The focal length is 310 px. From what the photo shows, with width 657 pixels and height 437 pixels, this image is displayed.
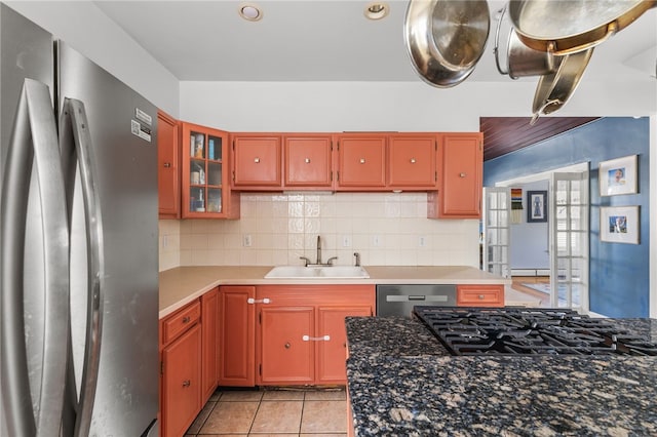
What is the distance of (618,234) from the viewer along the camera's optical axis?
359 cm

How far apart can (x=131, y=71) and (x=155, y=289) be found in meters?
1.80

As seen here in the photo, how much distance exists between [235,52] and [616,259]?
4.58 metres

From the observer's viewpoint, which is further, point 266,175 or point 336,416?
point 266,175

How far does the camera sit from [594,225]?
157 inches

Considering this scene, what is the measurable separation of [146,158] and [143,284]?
1.49 feet

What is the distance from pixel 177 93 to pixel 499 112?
2.94 metres

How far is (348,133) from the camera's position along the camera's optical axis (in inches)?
103

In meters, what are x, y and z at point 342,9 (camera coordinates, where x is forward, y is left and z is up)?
(1.94, -0.09, 1.29)

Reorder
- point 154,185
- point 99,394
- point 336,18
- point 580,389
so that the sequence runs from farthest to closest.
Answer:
point 336,18, point 154,185, point 99,394, point 580,389

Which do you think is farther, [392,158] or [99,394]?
[392,158]

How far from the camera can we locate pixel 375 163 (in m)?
2.63

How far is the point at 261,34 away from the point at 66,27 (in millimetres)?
1098

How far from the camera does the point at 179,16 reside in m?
2.01

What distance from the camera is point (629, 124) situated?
3449 mm

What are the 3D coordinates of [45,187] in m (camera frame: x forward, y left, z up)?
(0.71, 0.64, 0.07)

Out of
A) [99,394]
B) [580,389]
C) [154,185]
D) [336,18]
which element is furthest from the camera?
[336,18]

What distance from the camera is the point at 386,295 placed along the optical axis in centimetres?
230

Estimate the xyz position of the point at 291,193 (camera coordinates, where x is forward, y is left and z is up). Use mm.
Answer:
(2887, 344, 231)

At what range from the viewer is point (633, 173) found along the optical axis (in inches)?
132

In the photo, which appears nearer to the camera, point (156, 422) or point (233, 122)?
point (156, 422)

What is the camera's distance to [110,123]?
3.08 feet

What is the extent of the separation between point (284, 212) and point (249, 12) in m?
1.56
